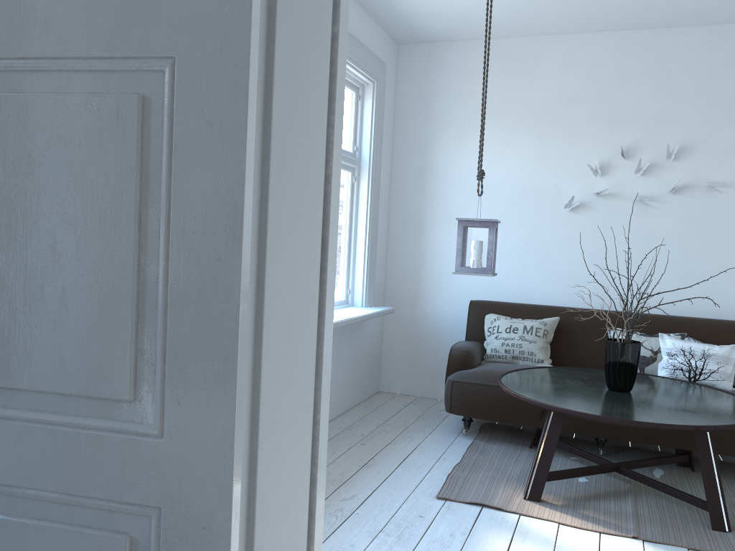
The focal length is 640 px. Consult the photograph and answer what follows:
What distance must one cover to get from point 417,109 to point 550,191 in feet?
4.06

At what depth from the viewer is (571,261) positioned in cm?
469

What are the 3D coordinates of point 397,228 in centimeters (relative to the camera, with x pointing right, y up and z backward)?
(24, 47, -515)

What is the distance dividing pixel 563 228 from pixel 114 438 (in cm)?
416

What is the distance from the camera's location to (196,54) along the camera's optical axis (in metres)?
0.98

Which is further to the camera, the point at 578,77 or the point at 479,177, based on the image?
the point at 578,77

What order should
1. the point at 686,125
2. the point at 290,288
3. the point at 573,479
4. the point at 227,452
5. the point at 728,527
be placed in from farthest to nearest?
the point at 686,125 > the point at 573,479 > the point at 728,527 > the point at 290,288 > the point at 227,452

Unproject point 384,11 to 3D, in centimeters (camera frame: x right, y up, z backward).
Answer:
(12, 190, -439)

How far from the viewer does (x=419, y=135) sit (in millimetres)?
5046

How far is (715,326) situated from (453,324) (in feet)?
5.95

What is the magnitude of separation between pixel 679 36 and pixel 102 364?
460cm

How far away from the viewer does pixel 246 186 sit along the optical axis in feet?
3.21

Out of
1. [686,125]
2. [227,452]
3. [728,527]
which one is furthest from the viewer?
[686,125]

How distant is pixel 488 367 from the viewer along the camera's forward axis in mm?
4151

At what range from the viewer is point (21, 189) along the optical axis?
105 centimetres

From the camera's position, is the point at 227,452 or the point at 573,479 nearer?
the point at 227,452

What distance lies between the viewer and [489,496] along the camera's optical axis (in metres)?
3.12

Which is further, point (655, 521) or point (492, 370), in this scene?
point (492, 370)

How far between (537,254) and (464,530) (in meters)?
2.55

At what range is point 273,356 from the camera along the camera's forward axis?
1106 mm

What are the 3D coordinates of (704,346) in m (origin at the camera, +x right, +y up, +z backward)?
(2.08, -0.37, -3.94)

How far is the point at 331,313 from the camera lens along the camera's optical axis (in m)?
1.33

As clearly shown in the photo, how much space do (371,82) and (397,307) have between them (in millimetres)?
1768
